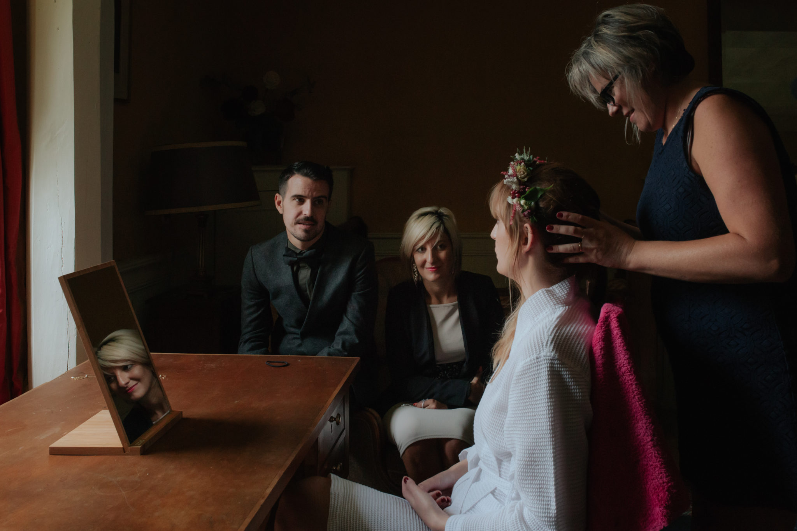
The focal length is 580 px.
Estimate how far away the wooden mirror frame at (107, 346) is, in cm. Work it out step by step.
Edge pixels: (113, 261), (102, 455)
True span ≈ 33.5 cm
Apparent span = sqrt((113 - 102)^2 + (455 - 261)^2) = 194 px
Distance from the camera = focal length * true span / apparent span = 580 * 33.5 / 194 = 100.2 cm
